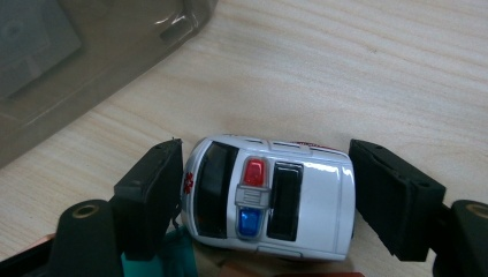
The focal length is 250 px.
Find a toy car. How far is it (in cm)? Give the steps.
Location: (268, 188)
Endpoints: (181, 187), (354, 207)
Apparent span = √((354 − 181)² + (207 − 187)²) = 174 px
Actual span ≈ 5.0 cm
Distance = focal length × actual span ÷ apparent span = 250 × 5.0 ÷ 174 = 7.2 cm
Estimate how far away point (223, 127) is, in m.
0.12
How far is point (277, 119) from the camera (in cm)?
11.3
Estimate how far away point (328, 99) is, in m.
0.11
